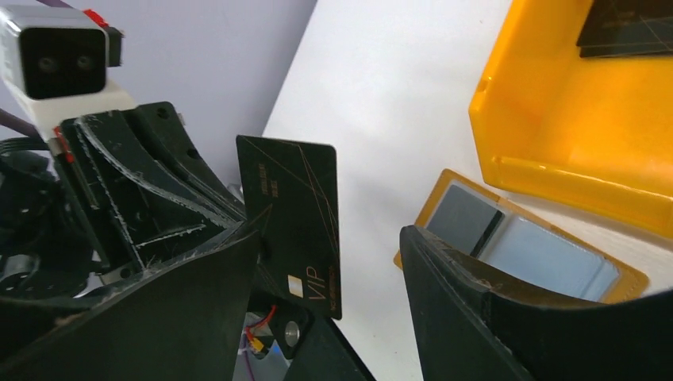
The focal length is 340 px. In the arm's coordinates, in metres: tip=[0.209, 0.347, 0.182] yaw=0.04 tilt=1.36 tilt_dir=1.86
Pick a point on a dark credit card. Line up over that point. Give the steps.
Dark credit card: at (288, 168)
Going straight down, the gripper lands at: (328, 231)
Error right in the picture ≈ -0.004 m
Error up in the picture ≈ 0.025 m
Picture right, in the arm's axes = (cos(yaw), sin(yaw)) = (cos(0.04), sin(0.04)) = (0.999, 0.040)
Picture up, in the arm's axes = (-sin(yaw), cos(yaw)) = (-0.040, 0.999)
Move = error right × picture right + error up × picture up = -0.004 × (0.999, 0.040) + 0.025 × (-0.040, 0.999) = (-0.005, 0.025) m
Target = tip + move = (0.209, 0.347) + (-0.005, 0.025) = (0.204, 0.372) m
Length of the move = √((-0.005)² + 0.025²) = 0.025 m
Lined up already (within 0.02 m)? 0.025 ≥ 0.02, so no
